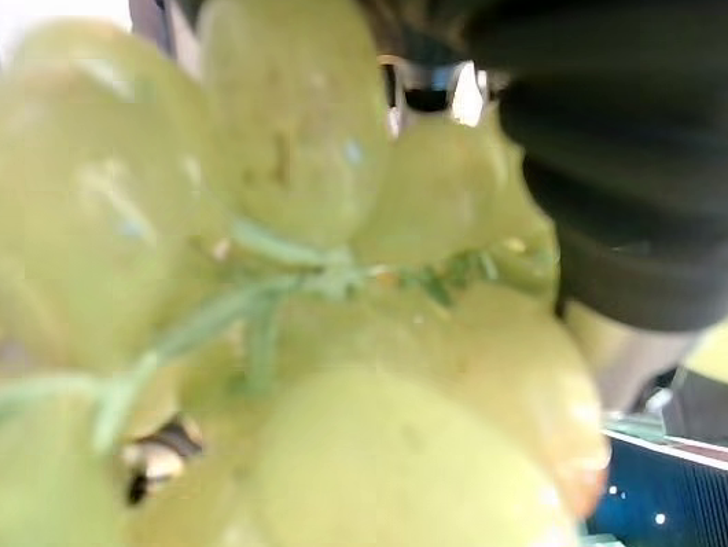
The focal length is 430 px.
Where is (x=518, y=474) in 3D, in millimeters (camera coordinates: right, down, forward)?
(23, 30, 62)

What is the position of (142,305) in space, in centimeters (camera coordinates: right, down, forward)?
(-3.1, 0.5, 6.2)

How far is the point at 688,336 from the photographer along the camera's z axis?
0.06 meters

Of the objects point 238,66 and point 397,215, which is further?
point 397,215

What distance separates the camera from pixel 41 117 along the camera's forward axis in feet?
0.18

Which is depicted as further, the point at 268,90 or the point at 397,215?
the point at 397,215

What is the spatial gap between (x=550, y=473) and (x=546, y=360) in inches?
0.70

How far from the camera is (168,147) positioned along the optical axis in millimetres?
63

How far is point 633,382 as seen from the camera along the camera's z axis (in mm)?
69

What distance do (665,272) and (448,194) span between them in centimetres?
4.1

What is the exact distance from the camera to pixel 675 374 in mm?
72

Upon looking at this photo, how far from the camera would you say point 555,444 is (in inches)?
2.59

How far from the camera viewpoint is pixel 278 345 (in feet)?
0.24

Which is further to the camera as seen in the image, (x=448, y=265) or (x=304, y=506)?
(x=448, y=265)

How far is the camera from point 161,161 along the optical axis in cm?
6.3

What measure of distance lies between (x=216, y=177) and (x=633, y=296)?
2.56 inches

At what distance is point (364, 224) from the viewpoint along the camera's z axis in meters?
0.08

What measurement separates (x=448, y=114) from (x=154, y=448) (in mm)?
183

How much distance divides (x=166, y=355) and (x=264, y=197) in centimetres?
2.9

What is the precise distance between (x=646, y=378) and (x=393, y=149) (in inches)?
2.44

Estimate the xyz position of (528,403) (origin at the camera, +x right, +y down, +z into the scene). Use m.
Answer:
(0.027, 0.022, 0.070)
